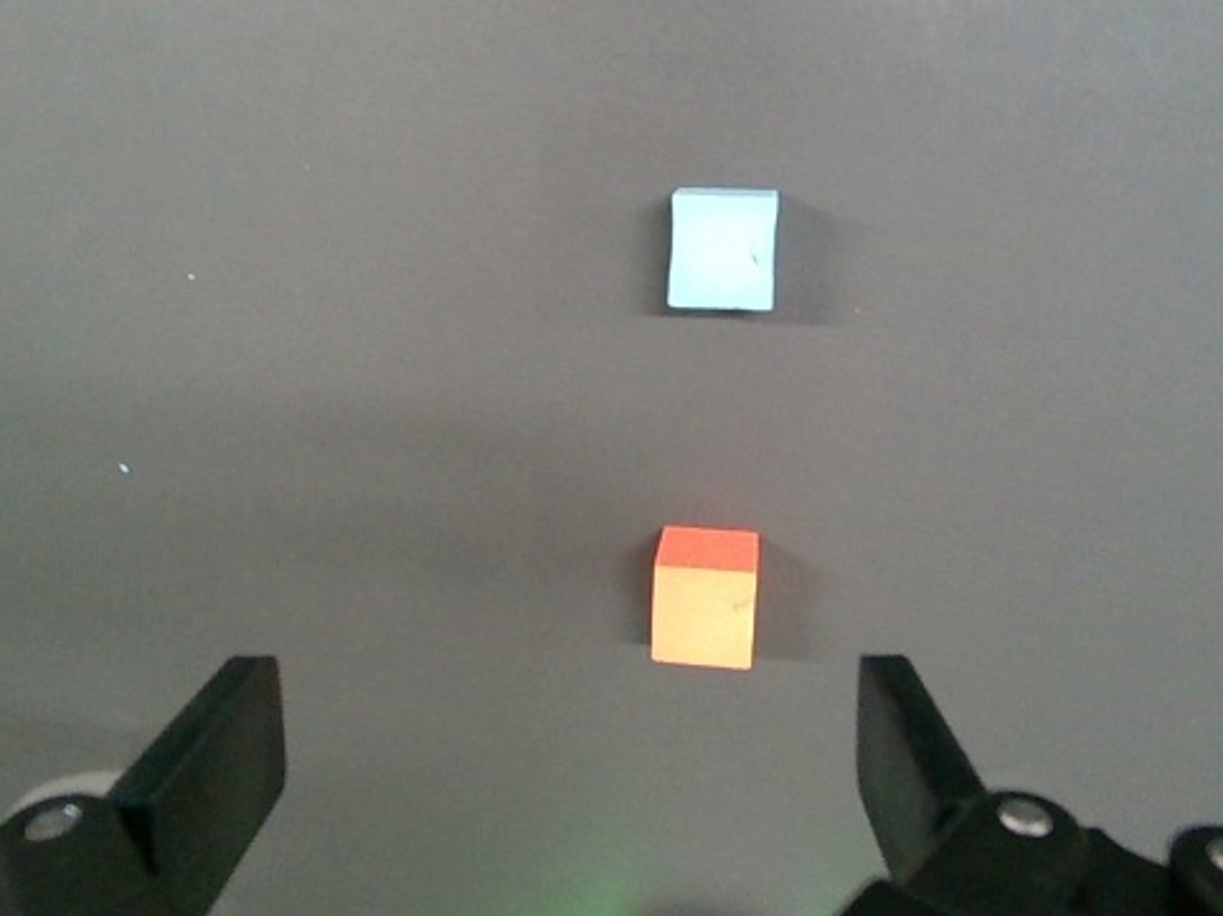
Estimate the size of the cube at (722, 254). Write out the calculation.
Physical size ≈ 6.7 cm
Opposite edges: (719, 308), (726, 189)
Apparent size = sqrt((726 - 719)^2 + (308 - 189)^2) = 119 px
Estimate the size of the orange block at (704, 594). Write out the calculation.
Physical size ≈ 8.1 cm
Opposite edges: (700, 664), (708, 529)
Apparent size = sqrt((708 - 700)^2 + (664 - 529)^2) = 135 px
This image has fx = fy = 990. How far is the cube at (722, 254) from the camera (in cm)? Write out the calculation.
Depth = focal length * physical size / apparent size = 990 * 6.7 / 119 = 55.7 cm
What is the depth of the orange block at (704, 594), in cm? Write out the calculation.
Depth = focal length * physical size / apparent size = 990 * 8.1 / 135 = 59.4 cm
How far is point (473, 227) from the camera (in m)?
0.615
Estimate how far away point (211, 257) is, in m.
0.644
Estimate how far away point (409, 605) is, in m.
0.674
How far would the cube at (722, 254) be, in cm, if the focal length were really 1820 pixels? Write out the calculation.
Depth = focal length * physical size / apparent size = 1820 * 6.7 / 119 = 102.5 cm
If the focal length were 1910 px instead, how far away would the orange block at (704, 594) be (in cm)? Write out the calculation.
Depth = focal length * physical size / apparent size = 1910 * 8.1 / 135 = 114.6 cm
